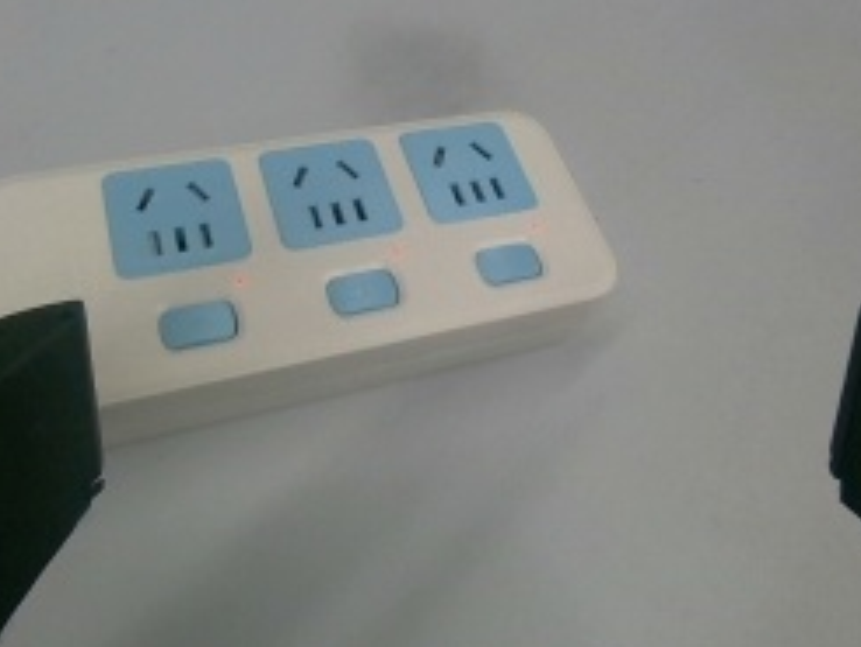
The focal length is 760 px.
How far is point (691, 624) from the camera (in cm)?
19.3
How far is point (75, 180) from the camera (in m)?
0.20
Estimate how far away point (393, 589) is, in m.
0.19
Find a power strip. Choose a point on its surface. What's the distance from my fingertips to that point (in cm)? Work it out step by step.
Where the fingertips would meet: at (464, 320), depth ≈ 11.2 cm
Power strip: at (299, 267), depth ≈ 19.6 cm
Ahead = object depth − fingertip depth = 19.6 − 11.2 = 8.4 cm
Right of the fingertips ≈ -3.5 cm
Down from the fingertips ≈ -0.9 cm
Total distance = √(ahead² + right² + down²) = √(8.4² + (-3.5)² + (-0.9)²) = 9.1 cm
